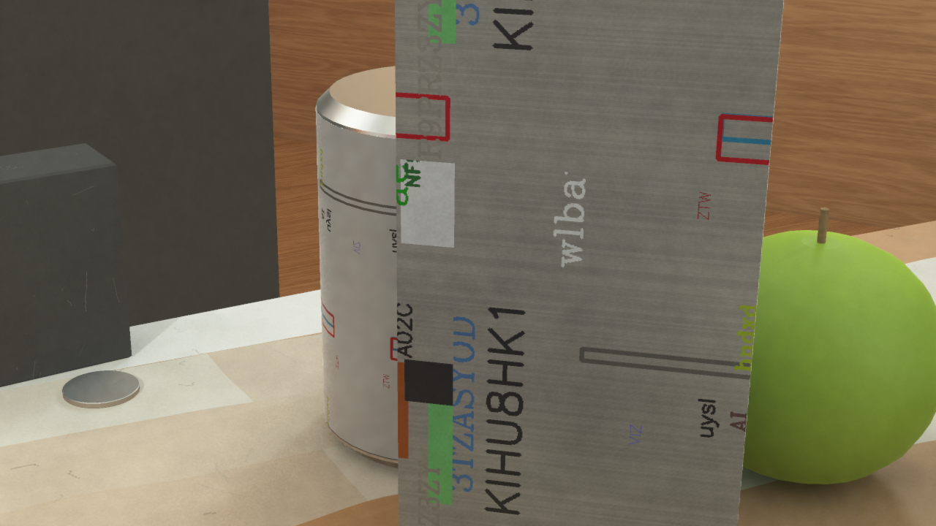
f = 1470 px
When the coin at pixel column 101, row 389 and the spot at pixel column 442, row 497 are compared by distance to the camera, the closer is the spot at pixel column 442, row 497.
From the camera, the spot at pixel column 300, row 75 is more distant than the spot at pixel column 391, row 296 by 3.07 m.
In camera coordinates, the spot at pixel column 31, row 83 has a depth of 0.82 m.
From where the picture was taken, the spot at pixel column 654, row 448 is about 0.37 m away.
